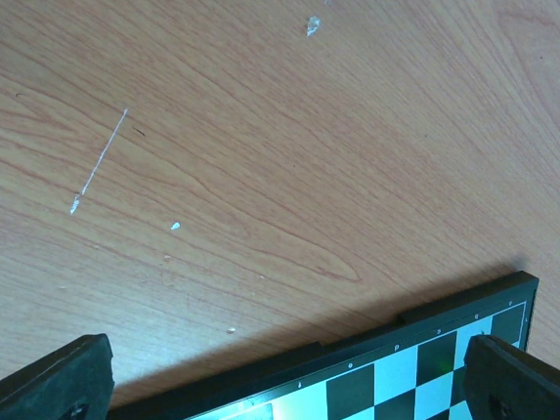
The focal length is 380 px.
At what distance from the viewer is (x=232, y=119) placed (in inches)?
6.59

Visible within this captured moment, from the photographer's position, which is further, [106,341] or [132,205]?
[132,205]

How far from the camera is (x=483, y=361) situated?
0.279ft

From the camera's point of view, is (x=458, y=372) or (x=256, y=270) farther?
(x=458, y=372)

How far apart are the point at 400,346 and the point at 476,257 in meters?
0.084

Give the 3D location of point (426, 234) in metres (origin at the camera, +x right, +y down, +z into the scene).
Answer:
(0.088, 0.015, 0.228)

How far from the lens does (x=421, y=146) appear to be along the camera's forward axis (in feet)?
0.690

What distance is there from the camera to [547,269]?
0.939ft

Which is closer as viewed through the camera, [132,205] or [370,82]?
[132,205]

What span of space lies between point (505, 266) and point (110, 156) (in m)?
0.260

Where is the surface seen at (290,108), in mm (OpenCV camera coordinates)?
(5, -46, 176)

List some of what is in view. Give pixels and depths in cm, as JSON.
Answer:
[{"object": "bare wood worktop", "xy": [270, 160], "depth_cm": 17.9}]

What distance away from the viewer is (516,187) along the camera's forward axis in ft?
0.816

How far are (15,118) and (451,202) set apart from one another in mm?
220

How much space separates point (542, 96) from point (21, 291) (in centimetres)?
29.9

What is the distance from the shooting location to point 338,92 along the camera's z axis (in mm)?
183

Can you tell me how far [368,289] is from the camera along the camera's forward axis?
0.727 feet

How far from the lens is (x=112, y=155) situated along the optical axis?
153 mm
